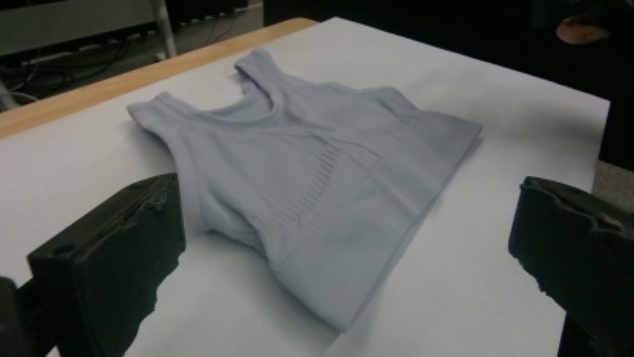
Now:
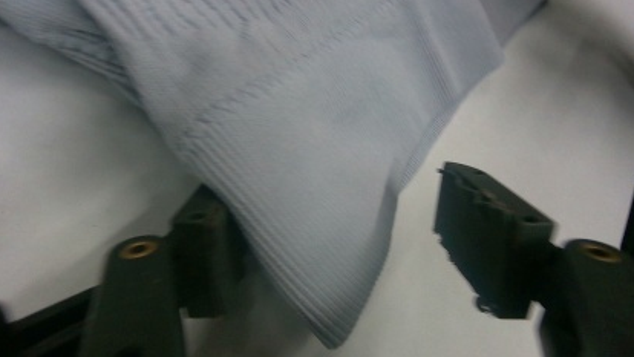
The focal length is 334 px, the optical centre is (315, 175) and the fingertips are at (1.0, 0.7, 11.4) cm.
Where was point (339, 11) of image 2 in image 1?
[340, 194]
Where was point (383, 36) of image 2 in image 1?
[366, 197]
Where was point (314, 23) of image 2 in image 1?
[329, 204]
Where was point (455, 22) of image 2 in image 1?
[402, 180]
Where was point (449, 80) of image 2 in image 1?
[409, 209]
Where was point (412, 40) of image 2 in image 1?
[383, 194]
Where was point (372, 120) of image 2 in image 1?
[365, 239]
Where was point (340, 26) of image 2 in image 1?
[342, 201]
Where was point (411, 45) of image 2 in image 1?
[383, 196]
